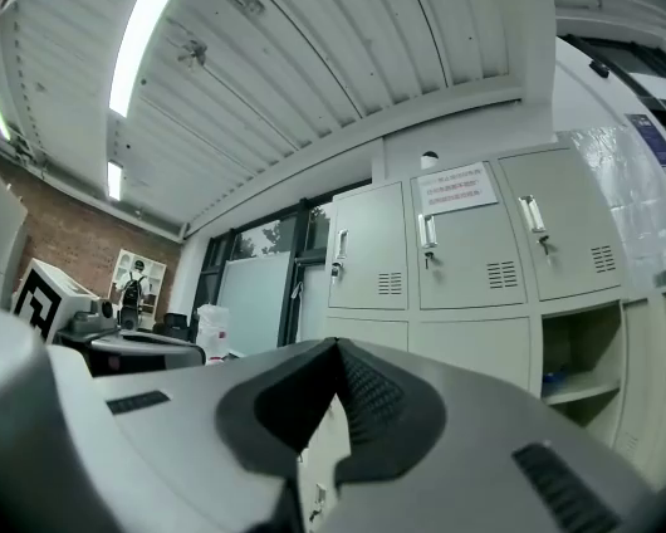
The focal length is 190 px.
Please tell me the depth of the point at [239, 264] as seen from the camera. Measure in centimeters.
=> Roughly 266.3 cm.
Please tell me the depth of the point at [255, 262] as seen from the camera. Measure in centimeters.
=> Roughly 239.8 cm.
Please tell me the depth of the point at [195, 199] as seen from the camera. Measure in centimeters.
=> Roughly 271.3 cm.
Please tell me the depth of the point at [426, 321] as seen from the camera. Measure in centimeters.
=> Roughly 44.8 cm.
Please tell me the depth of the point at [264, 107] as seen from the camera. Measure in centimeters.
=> Roughly 124.5 cm.
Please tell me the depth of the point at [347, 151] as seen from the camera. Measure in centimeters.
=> Roughly 145.9 cm.
